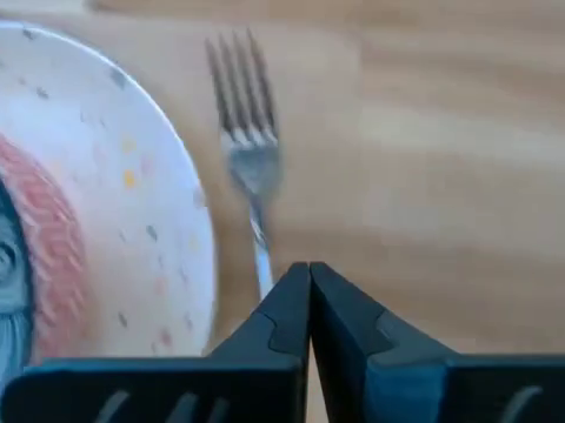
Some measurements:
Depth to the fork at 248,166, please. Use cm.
15.7 cm from the camera.
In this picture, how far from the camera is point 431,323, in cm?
15.1 cm from the camera.
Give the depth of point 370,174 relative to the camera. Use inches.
It's 6.0 in away.
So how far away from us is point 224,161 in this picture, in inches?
It's about 6.2 in away.
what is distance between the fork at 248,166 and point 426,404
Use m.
Approximately 0.126 m.
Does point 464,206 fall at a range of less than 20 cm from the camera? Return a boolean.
True
